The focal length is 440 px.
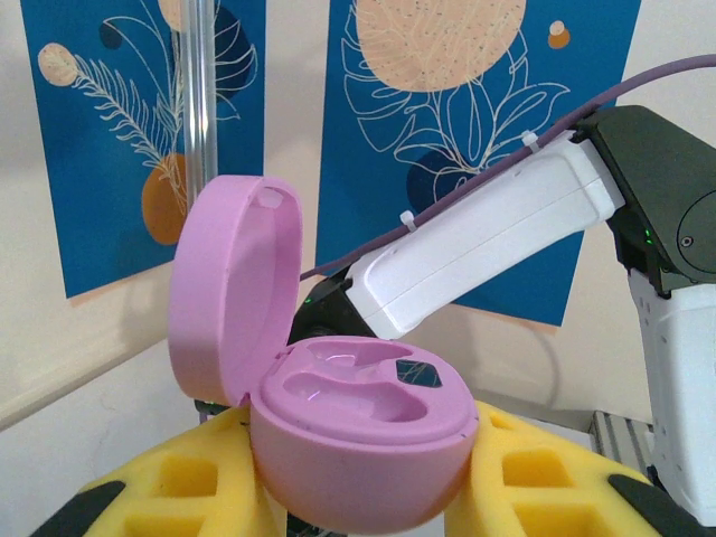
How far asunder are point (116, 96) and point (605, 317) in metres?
0.784

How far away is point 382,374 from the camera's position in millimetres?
82

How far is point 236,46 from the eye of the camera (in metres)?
0.735

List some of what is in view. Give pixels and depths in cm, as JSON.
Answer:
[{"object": "pink oval plastic charging case", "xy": [358, 442], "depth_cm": 6.3}]

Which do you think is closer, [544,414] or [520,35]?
[520,35]

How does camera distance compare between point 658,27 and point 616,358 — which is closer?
point 658,27

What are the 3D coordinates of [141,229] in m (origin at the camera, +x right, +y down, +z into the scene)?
(-0.360, -0.063, 0.725)

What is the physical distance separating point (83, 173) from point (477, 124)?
561mm

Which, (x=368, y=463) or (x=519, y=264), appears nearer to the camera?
(x=368, y=463)

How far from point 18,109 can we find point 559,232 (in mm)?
607

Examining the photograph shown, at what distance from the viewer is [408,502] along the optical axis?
2.59 inches

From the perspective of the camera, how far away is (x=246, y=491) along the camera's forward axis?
63mm

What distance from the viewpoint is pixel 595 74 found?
56.6 centimetres

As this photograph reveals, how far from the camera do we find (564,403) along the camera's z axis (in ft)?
2.281

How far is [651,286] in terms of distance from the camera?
0.932ft

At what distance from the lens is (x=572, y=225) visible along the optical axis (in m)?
0.268

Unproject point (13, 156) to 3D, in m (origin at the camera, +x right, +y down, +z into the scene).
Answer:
(-0.413, -0.134, 0.522)

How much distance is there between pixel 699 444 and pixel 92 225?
28.86 inches
